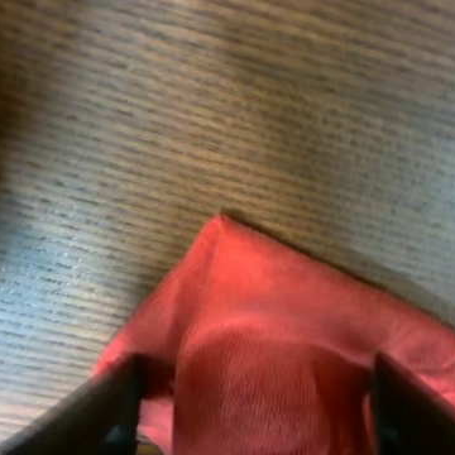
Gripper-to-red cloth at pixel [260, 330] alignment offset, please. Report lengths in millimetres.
Right 1 millimeter, up 13 millimeters
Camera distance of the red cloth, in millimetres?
Approx. 90 millimeters
